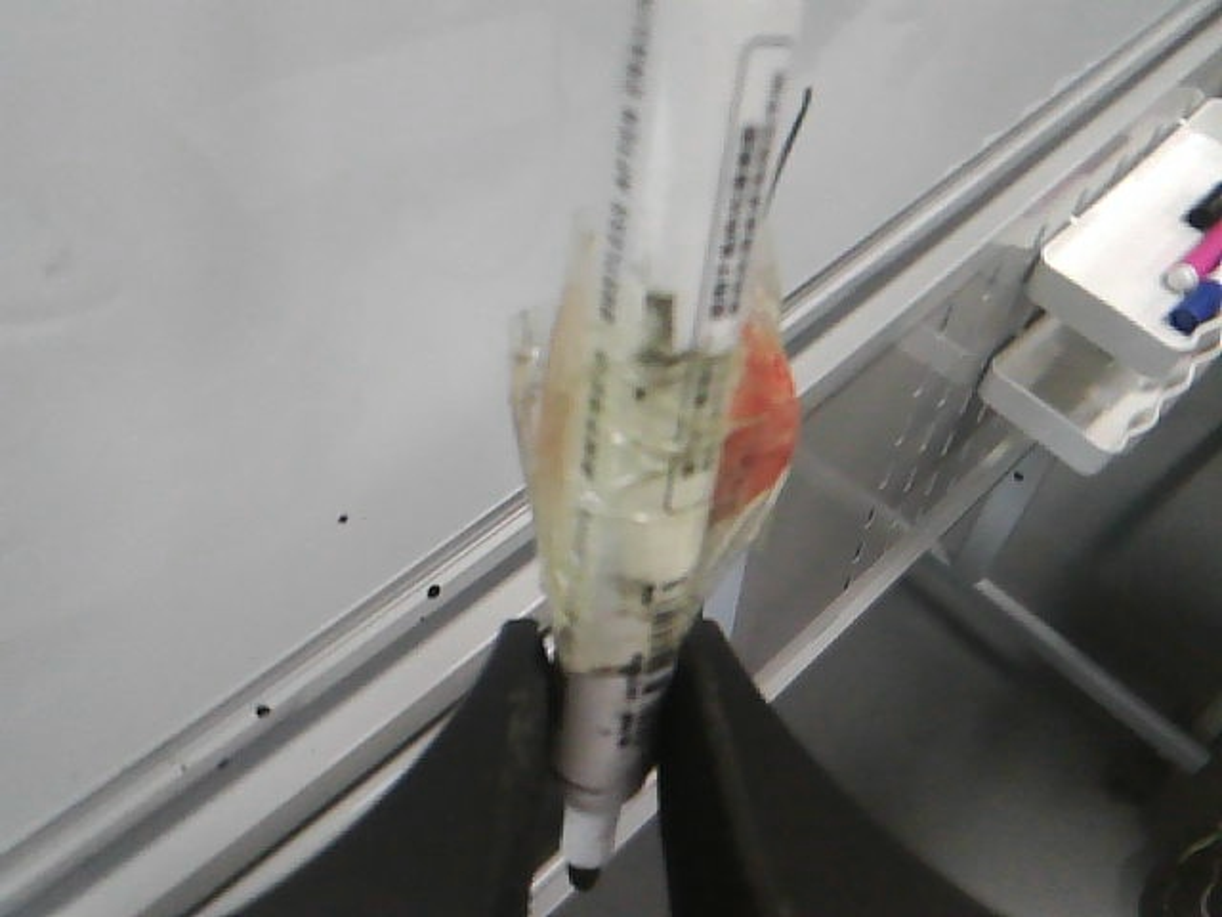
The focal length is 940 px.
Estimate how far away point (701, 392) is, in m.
0.09
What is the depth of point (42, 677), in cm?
17.8
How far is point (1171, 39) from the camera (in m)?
0.41
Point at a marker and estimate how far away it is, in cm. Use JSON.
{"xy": [657, 442], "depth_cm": 9.5}
